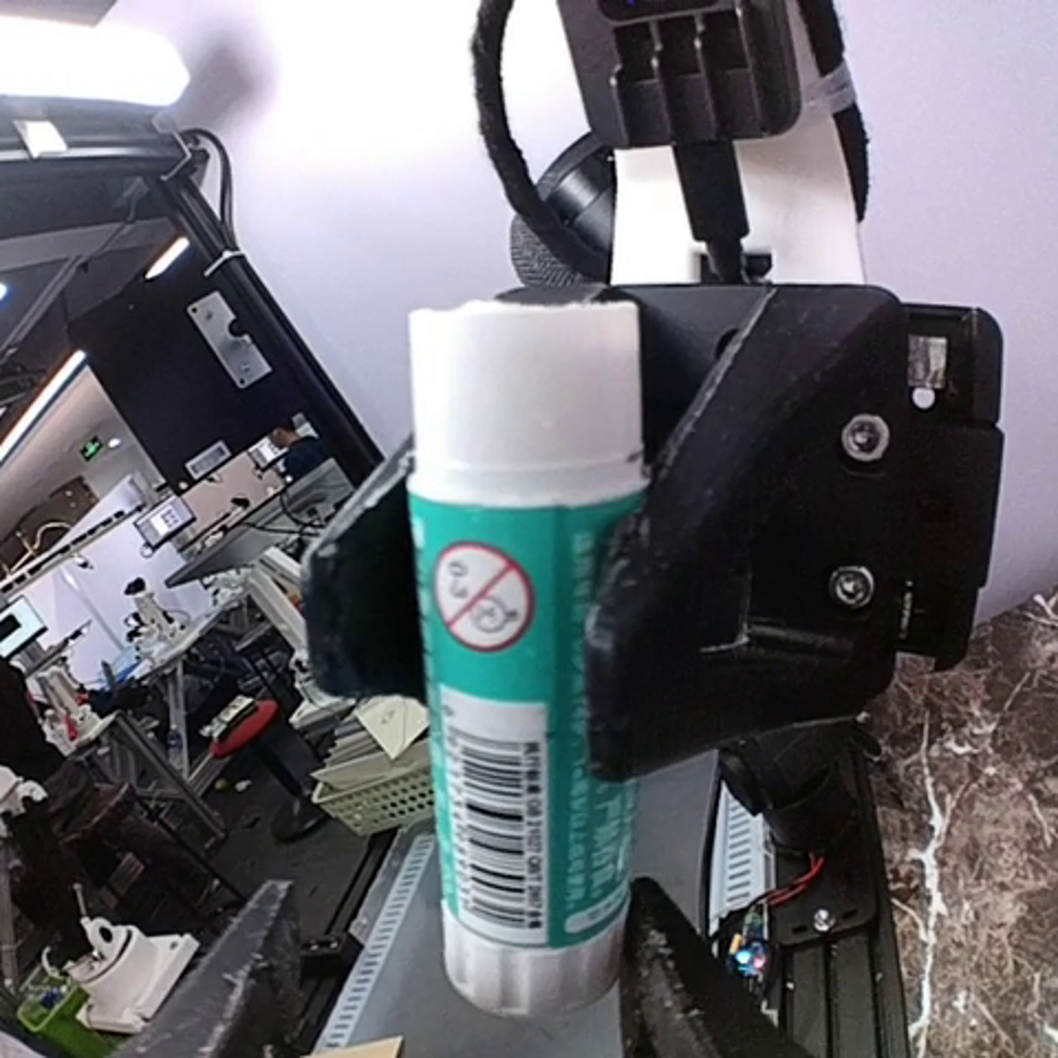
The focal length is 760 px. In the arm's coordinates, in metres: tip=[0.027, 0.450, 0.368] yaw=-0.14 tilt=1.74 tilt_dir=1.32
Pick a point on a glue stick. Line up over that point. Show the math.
Glue stick: at (527, 417)
Where the gripper would land: below the picture
Gap right in the picture ≈ 0.041 m
Gap up in the picture ≈ -0.016 m (as if seen from straight overhead; perspective puts the point's pixel above the landing spot)
Picture right, in the arm's axes = (cos(yaw), sin(yaw)) = (cos(-0.14), sin(-0.14)) = (0.990, -0.140)
Picture up, in the arm's axes = (-sin(yaw), cos(yaw)) = (0.140, 0.990)
Move = gap right * picture right + gap up * picture up = 0.041 * (0.990, -0.140) + (-0.016) * (0.140, 0.990) = (0.038, -0.022) m
Target = tip + move = (0.027, 0.450) + (0.038, -0.022) = (0.065, 0.428) m
Length of the move = sqrt(0.038^2 + (-0.022)^2) = 0.044 m
Already lined up (within 0.02 m)? 0.044 >= 0.02, so no
